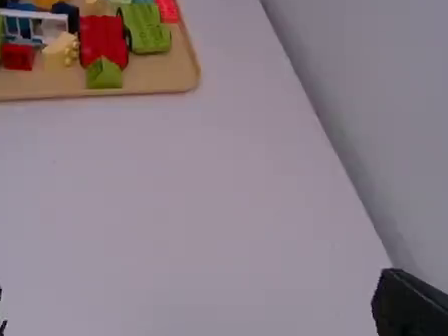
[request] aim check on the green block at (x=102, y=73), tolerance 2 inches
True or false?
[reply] False
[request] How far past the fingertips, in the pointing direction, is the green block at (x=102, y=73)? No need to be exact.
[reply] 16 inches
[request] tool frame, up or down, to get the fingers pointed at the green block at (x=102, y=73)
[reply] Down
